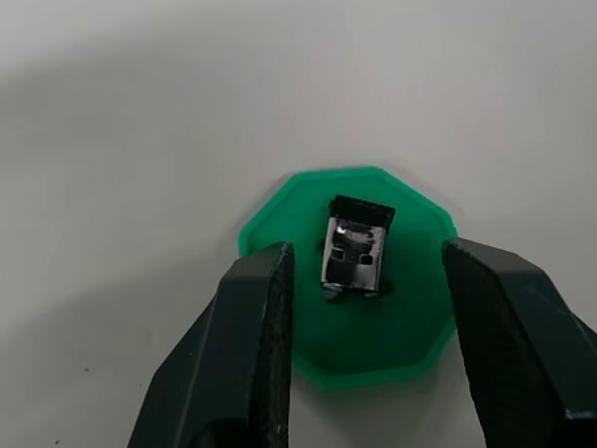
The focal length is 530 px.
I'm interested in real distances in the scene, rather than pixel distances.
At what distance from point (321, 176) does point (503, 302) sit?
0.196ft

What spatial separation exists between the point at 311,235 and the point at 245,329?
0.157 ft

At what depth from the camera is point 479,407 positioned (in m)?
0.08

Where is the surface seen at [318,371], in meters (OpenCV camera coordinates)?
(0.004, 0.028, 0.099)

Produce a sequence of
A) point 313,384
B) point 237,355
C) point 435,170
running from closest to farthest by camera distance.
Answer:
point 237,355 → point 313,384 → point 435,170

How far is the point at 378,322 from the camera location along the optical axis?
10.3cm

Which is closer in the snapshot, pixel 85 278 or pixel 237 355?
pixel 237 355

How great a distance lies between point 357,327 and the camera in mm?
103

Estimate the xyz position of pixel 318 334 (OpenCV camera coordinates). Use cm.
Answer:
(0.4, 2.1, 10.2)

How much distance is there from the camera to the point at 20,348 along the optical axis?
0.11m

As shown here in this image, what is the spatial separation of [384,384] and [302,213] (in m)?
0.04

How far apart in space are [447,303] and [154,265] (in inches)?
2.47

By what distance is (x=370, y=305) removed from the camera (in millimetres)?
105

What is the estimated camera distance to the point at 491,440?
7.6 centimetres

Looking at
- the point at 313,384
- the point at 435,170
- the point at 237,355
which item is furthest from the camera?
the point at 435,170

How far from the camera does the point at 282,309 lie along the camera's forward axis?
8.1 centimetres

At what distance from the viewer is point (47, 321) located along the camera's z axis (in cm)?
11.0

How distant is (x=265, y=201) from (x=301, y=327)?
0.113 feet

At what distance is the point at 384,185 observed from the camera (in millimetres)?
119

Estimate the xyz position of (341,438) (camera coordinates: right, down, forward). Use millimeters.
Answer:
(8, 39, 97)

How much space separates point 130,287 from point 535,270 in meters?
0.08

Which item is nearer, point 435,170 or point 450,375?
point 450,375
